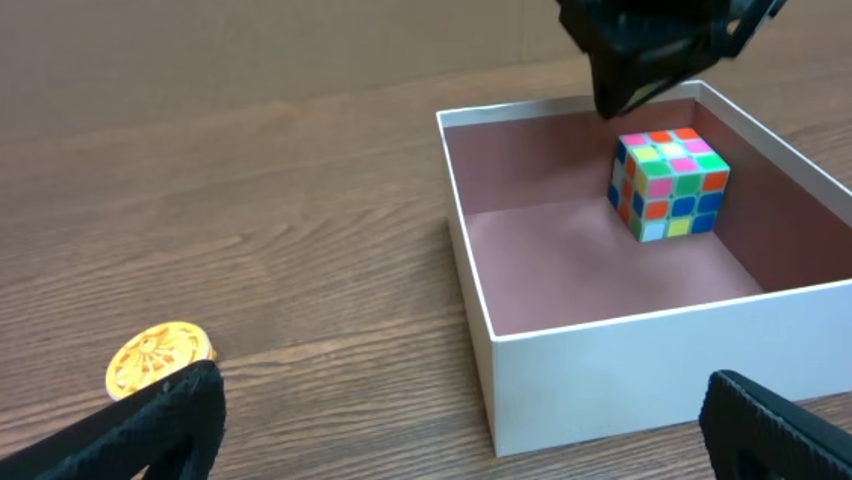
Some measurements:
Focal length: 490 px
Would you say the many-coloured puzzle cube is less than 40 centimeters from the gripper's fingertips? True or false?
True

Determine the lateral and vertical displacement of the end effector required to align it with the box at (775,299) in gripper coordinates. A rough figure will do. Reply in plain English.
It's 12 centimeters to the right and 4 centimeters down in the gripper's frame.

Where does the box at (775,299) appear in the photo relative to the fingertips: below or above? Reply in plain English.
The box at (775,299) appears above the fingertips in the photo.

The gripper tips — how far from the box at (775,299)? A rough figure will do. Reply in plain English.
Something like 15 centimeters.

